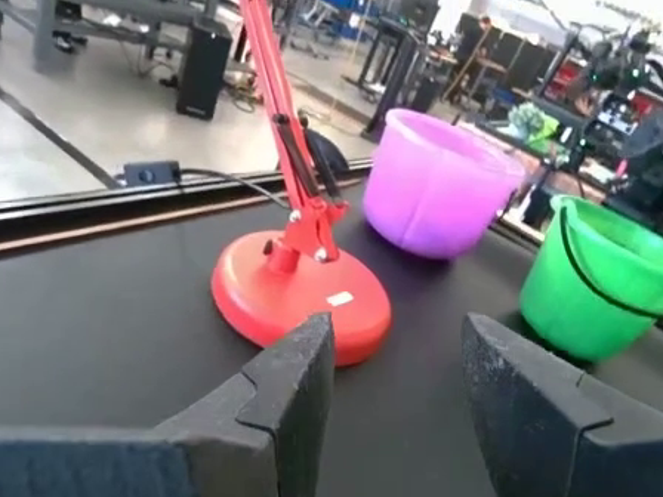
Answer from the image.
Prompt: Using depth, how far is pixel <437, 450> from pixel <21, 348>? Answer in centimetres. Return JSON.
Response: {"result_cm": 26.2}

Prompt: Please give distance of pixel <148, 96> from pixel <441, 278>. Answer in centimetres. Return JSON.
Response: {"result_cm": 333.2}

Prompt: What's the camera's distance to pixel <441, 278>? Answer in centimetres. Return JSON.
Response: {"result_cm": 54.6}

